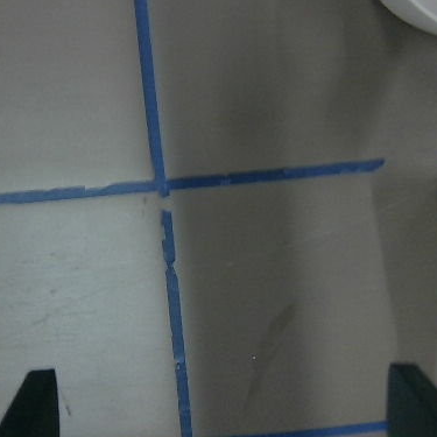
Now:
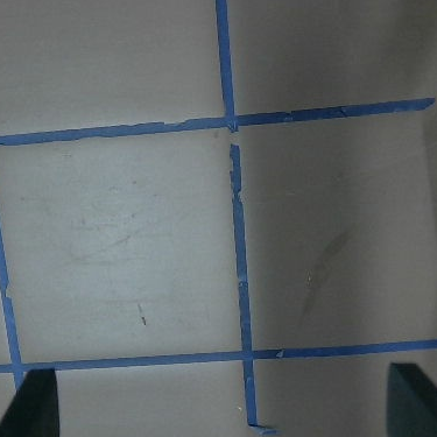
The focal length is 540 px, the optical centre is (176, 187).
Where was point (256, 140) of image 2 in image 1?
[190, 205]
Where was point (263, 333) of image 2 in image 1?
[205, 420]
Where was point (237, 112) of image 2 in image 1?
[167, 175]
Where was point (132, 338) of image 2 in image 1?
hidden
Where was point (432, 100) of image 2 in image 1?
[382, 161]
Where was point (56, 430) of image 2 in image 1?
on the gripper
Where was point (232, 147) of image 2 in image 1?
[164, 213]
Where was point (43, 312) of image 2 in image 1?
out of view
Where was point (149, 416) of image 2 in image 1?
out of view
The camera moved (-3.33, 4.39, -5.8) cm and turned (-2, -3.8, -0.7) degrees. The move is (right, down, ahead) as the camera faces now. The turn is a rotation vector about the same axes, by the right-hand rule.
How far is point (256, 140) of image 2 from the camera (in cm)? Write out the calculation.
Match in image 1: (190, 205)
Lens distortion: small
Without the rotation = (190, 205) rotated by (2, 3.8, 0.7) degrees = (226, 187)
Shift in y = 187 - 140 = 47 px
Pixels from centre = 187 - 187 = 0 px
Depth = (focal length × move down - pixels from centre × move ahead) / shift = (540 × 4.39 - 0 × (-5.8)) / 47 = (2370.6 - 0) / 47 = 2370.6 / 47 = 50.4 cm
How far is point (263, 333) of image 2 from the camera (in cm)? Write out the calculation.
Match in image 1: (205, 420)
Lens distortion: small
Without the rotation = (205, 420) rotated by (2, 3.8, 0.7) degrees = (238, 400)
Shift in y = 400 - 333 = 67 px
Pixels from centre = 400 - 187 = 213 px
Depth = (focal length × move down - pixels from centre × move ahead) / shift = (540 × 4.39 - 213 × (-5.8)) / 67 = (2370.6 - (-1235.4)) / 67 = 3606 / 67 = 53.8 cm
